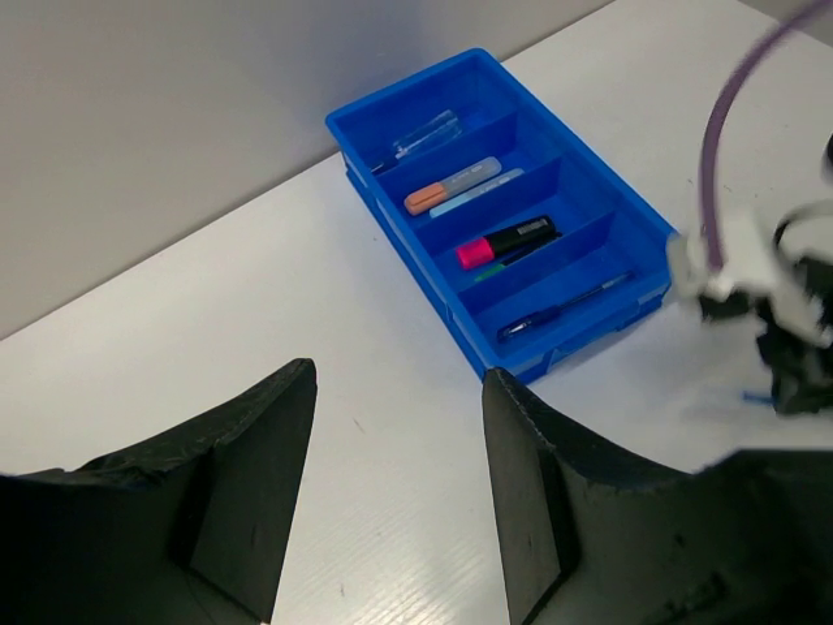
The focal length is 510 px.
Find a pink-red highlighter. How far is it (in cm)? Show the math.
Position in the image: (478, 253)
Opposite edges: (458, 259), (553, 224)
Span in the image = √((553 - 458)² + (259 - 224)²) = 101 px
Physical span ≈ 10.6 cm
Depth = focal length × physical span / span in the image = 510 × 10.6 / 101 = 53.5 cm
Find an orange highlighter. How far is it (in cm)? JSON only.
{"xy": [435, 194], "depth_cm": 55.6}
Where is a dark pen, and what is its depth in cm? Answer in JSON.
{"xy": [539, 318], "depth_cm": 48.6}
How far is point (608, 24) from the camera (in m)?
0.694
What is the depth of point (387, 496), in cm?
43.2
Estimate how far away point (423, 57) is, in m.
0.612
